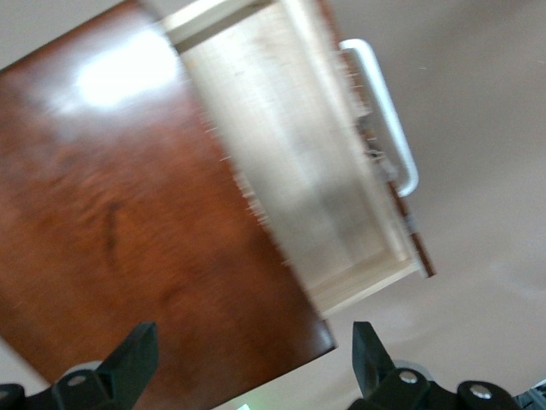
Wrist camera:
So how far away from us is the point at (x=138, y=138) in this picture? Approximately 0.252 metres
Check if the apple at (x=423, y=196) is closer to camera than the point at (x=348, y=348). The camera can't see the apple from here.
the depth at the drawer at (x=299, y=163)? Approximately 0.355 metres
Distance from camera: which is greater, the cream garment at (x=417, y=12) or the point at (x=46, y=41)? There isn't a cream garment in this view.
